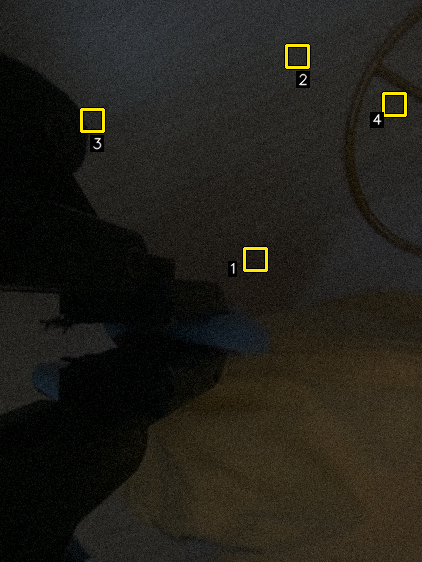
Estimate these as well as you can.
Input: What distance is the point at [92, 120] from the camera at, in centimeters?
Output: ~23.9 centimeters
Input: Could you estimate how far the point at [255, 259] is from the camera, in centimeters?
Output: ~26.6 centimeters
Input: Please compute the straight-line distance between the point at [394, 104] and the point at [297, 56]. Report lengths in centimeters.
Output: ~6.6 centimeters
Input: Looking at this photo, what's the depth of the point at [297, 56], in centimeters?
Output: ~22.7 centimeters
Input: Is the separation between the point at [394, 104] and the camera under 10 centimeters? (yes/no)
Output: No
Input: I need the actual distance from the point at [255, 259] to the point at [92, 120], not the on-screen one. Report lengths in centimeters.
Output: ~13.7 centimeters
